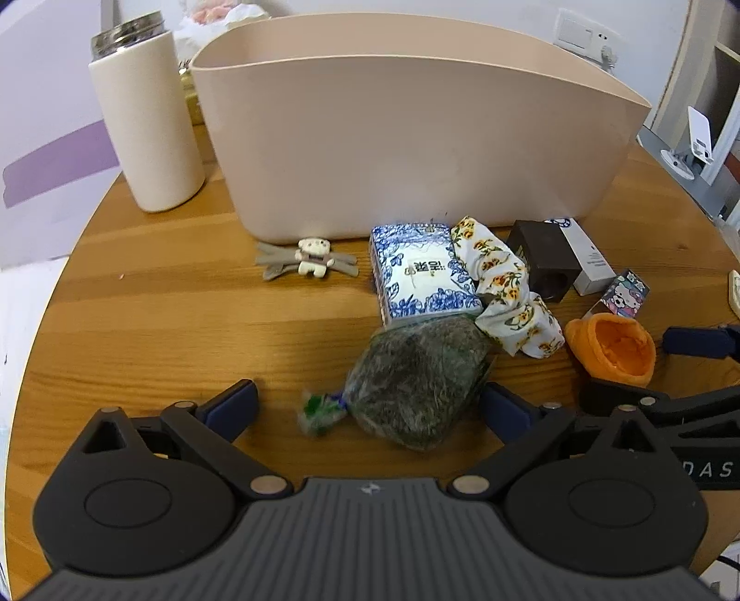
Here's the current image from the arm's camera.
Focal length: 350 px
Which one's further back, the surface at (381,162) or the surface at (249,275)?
surface at (249,275)
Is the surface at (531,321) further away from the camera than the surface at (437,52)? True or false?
false
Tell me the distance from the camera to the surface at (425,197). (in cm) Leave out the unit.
17.9
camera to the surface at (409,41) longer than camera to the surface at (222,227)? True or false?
true
